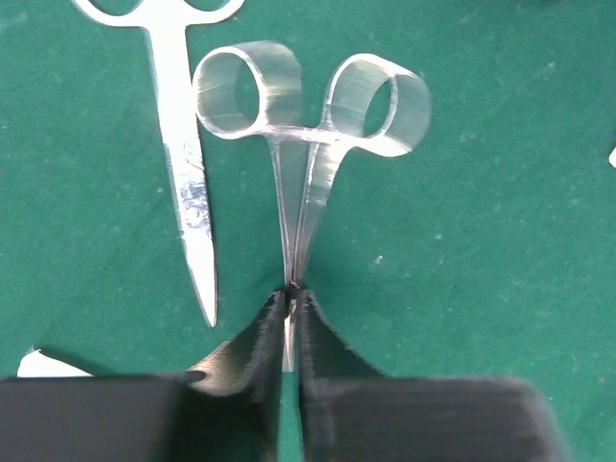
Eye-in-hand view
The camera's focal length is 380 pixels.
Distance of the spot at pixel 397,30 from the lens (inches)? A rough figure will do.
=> Somewhere near 5in.
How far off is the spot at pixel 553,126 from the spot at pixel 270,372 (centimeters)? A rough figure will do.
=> My estimate is 12cm.
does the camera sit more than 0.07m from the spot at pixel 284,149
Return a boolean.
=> True
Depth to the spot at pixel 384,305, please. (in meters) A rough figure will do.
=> Somewhere near 0.15m.
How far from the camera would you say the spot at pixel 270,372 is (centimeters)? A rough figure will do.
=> 7cm.
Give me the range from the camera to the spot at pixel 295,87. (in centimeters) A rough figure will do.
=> Estimated at 12cm.
